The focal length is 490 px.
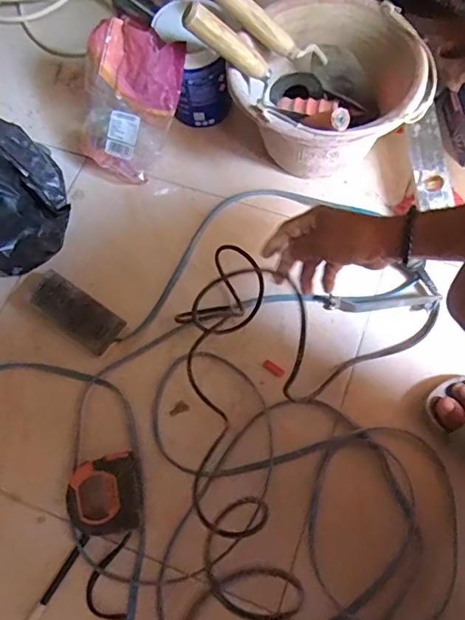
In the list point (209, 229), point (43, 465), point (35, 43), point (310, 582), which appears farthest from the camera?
point (35, 43)

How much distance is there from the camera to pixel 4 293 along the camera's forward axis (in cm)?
70.4

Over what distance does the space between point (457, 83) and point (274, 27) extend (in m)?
0.282

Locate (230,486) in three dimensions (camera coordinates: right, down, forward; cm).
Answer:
(-0.2, 21.3, 59.2)

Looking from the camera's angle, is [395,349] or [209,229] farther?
[209,229]

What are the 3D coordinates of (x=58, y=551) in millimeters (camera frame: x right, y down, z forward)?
(-208, 289, 587)

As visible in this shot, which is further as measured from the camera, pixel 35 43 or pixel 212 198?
pixel 35 43

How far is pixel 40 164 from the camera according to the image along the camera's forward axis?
0.695m

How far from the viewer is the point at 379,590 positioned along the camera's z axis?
22.01 inches

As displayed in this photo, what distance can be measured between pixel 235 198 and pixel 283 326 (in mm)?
212

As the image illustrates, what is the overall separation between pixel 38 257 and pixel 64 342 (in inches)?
4.98

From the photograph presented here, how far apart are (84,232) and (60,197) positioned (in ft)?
0.194

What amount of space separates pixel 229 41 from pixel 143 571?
0.640 m

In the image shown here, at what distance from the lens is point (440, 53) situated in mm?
697

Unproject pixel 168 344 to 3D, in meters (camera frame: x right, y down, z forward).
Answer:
(-0.086, 0.046, 0.660)

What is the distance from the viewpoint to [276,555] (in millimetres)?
567

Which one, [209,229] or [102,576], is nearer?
[102,576]

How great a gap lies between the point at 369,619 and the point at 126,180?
0.659 metres

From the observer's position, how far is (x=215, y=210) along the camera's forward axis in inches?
28.74

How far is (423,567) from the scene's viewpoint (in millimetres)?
566

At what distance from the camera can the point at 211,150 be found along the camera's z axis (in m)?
0.764

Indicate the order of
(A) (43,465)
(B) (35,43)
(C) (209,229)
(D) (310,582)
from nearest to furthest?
(D) (310,582), (A) (43,465), (C) (209,229), (B) (35,43)

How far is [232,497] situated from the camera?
58.7cm
